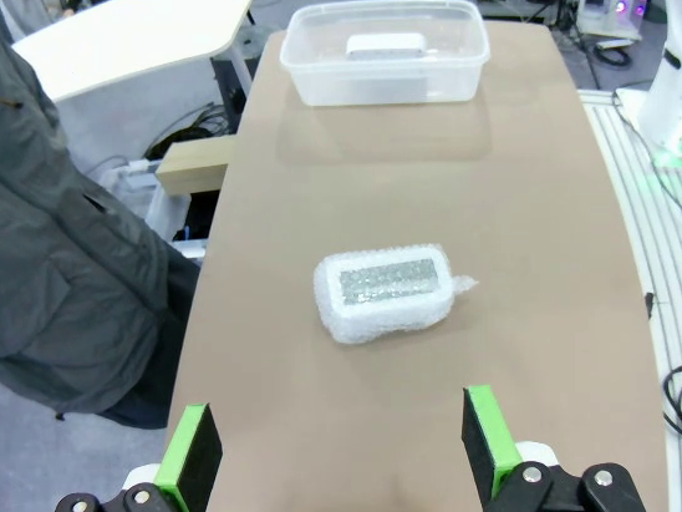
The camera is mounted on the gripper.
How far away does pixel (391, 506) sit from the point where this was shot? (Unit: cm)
Close to 42.1 cm.
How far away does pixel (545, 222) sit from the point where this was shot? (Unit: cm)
Close to 57.2 cm.
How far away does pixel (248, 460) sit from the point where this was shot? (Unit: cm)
Close to 46.6 cm.
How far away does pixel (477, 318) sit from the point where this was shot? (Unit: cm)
Close to 51.7 cm.
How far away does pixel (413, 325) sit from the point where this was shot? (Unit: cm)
Close to 48.3 cm.
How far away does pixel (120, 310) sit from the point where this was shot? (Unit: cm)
Close to 63.6 cm.
